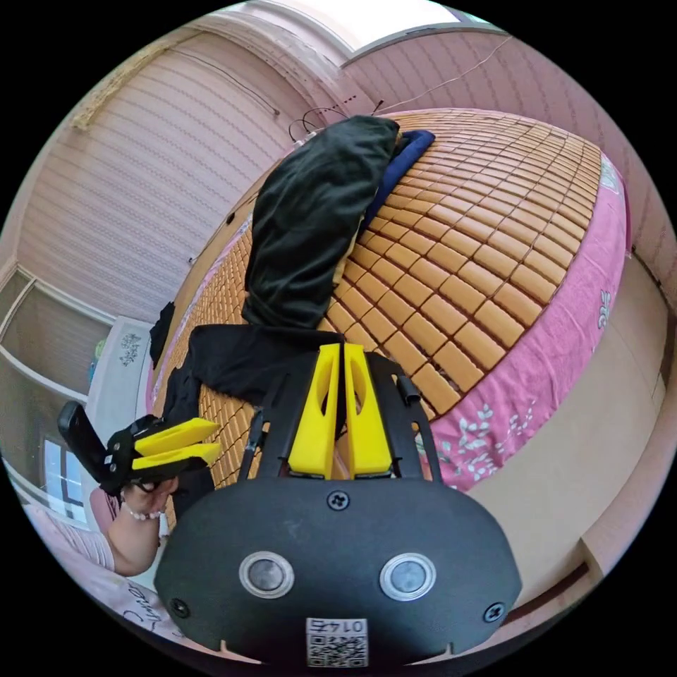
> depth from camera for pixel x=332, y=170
It's about 17.9cm away.
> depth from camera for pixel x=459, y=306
It's about 14.2cm away.
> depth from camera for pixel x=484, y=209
It's about 14.2cm away.
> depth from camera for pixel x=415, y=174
It's about 21.4cm away.
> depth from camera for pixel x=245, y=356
It's about 29.5cm away.
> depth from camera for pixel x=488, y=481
It's about 10.5cm away.
